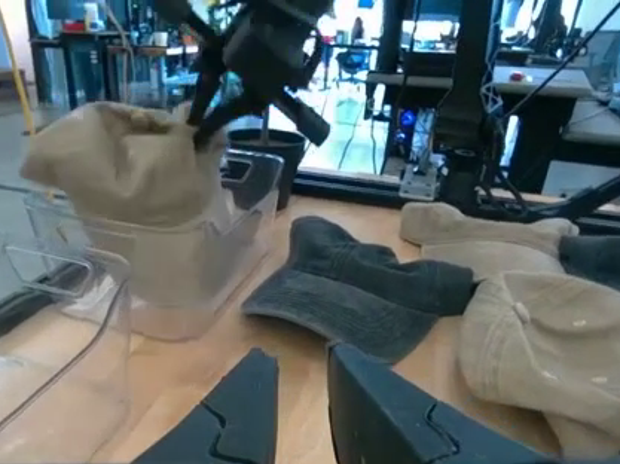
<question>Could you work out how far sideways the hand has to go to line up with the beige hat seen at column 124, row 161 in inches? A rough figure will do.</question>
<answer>4 inches left.</answer>
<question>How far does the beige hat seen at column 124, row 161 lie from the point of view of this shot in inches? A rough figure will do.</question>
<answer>15 inches.</answer>
